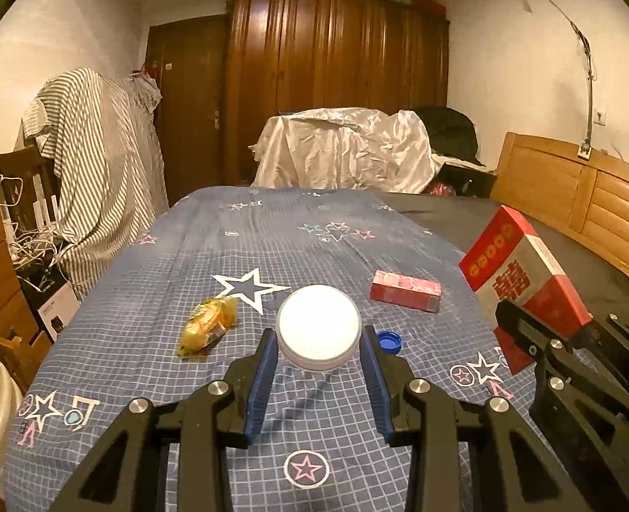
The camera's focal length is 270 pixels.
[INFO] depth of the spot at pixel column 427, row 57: 1.79 meters.
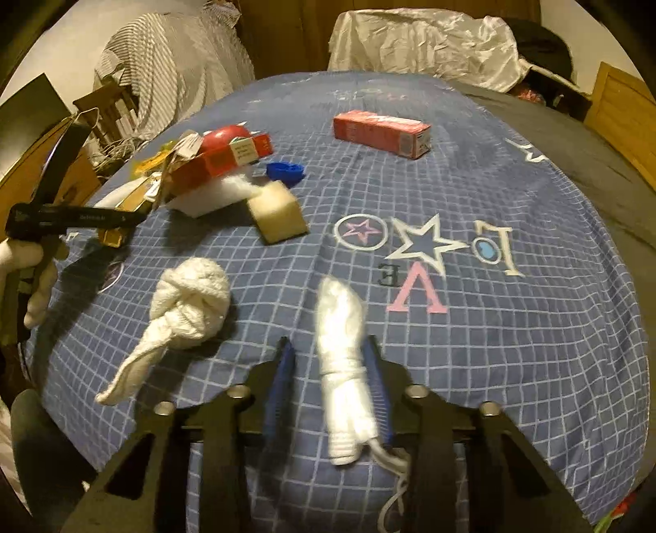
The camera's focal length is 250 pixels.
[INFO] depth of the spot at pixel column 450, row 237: 0.18 meters.
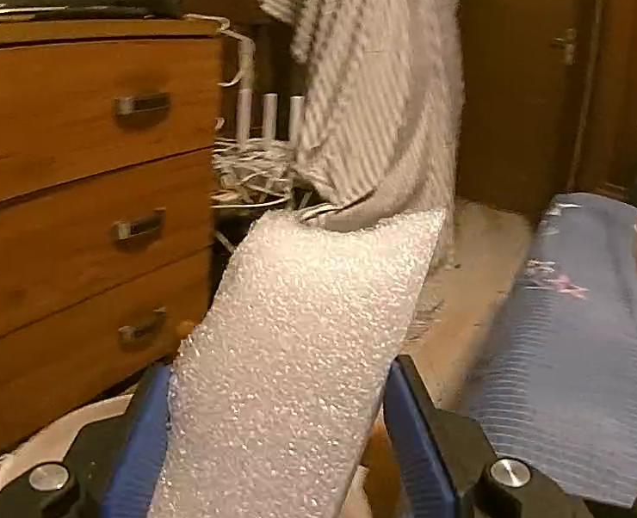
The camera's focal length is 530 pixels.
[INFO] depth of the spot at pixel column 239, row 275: 0.12 meters.
